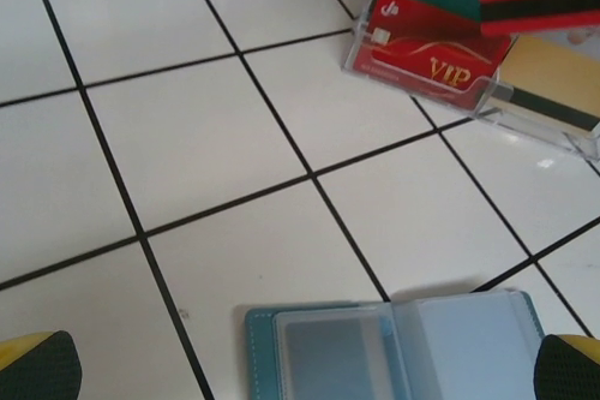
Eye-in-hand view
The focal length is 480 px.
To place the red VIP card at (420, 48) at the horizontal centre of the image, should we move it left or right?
left
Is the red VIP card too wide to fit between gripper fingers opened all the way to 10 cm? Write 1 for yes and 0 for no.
0
